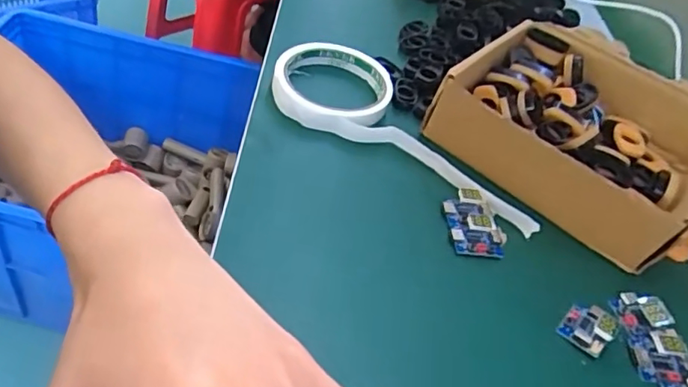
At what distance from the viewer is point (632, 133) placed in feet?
1.49

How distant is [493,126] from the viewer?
1.242 feet

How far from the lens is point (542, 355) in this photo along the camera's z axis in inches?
12.98

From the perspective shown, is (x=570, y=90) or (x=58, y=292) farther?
(x=58, y=292)

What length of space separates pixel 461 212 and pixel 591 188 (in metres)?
0.08

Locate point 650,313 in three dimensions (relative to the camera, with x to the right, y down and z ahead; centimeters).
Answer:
(16.6, 6.4, 34.9)

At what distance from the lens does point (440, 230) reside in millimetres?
368

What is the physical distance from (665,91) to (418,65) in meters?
0.17

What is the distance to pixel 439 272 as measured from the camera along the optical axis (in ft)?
1.16

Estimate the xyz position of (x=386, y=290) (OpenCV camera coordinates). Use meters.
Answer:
(0.023, 0.056, 0.341)

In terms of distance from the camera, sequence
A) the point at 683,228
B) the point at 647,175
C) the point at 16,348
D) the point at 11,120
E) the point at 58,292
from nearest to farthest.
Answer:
the point at 11,120 < the point at 683,228 < the point at 647,175 < the point at 58,292 < the point at 16,348

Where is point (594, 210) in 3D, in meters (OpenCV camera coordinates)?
(0.149, 0.008, 0.371)

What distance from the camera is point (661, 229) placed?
355 millimetres

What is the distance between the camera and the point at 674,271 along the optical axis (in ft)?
1.30

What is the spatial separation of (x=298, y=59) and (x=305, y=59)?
0.035 ft

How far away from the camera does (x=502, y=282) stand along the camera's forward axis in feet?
1.16

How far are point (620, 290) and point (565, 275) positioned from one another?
0.102ft

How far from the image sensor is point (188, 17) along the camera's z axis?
1.30 metres

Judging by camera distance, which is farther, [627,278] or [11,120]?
[627,278]

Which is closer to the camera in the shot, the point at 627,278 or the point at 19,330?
the point at 627,278

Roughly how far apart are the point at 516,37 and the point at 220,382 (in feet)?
1.22

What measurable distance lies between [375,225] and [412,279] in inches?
1.59

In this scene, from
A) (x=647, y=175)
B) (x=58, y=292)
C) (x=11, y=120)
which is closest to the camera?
(x=11, y=120)
